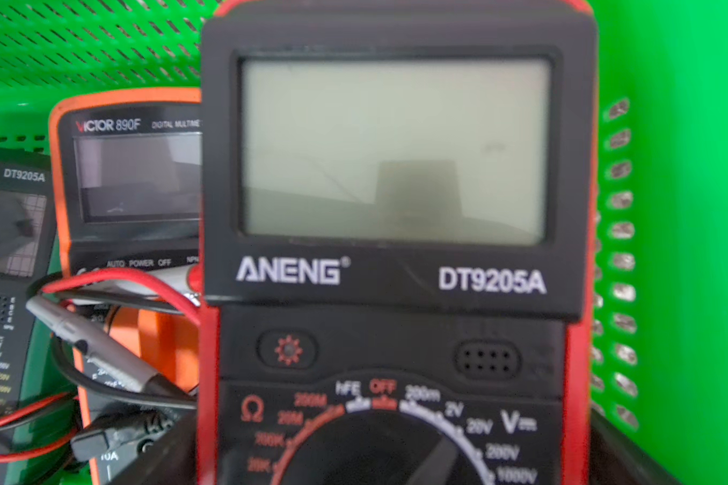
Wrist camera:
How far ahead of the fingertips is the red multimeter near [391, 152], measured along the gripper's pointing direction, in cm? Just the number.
1.1
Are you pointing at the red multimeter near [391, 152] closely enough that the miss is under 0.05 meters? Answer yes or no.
No.
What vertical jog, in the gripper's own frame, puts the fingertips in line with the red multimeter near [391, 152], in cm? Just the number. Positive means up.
6.7
